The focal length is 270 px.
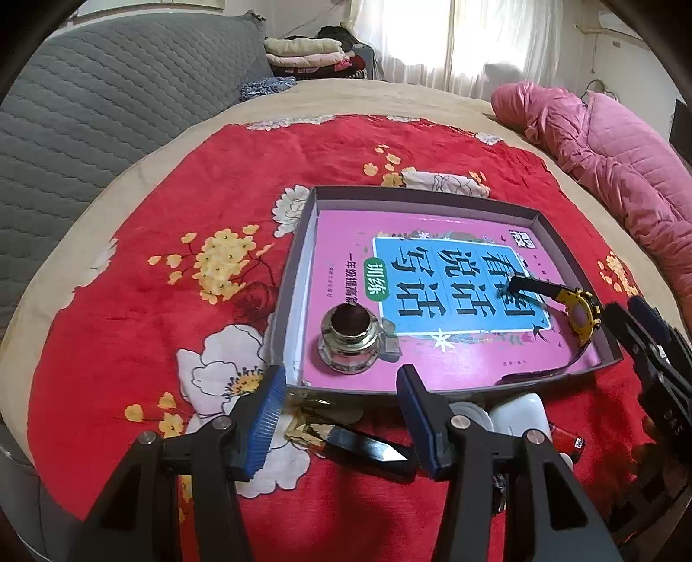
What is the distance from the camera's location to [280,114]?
60.1cm

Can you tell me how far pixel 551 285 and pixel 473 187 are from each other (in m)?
0.20

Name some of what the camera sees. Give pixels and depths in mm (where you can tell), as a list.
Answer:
- pink book (433, 346): 188 mm
- metal screw fitting (349, 337): 157 mm
- yellow-and-black watch (582, 314)
- small folded cloth (441, 184): 328 mm
- black knife (359, 445): 142 mm

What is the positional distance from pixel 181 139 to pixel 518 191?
0.84 m

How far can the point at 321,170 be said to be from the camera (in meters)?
0.34

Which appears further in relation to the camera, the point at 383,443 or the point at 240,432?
the point at 383,443

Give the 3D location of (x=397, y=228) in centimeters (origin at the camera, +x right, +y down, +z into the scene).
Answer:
(5.9, -7.9, 27.4)

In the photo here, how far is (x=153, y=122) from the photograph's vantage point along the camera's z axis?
50.1 cm

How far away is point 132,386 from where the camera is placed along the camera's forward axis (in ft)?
0.50

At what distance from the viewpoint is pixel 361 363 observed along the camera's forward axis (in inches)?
6.74

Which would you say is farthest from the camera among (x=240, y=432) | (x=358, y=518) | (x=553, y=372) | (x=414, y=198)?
(x=414, y=198)

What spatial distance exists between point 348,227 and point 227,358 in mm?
178

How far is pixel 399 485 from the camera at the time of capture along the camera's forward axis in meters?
0.14

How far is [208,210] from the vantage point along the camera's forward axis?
11.49 inches

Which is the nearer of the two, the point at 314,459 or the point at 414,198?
the point at 314,459

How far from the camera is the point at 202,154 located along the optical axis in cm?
41.4

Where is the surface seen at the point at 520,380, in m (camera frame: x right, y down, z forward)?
(0.124, 0.055, 0.150)

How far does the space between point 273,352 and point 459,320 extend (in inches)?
5.73
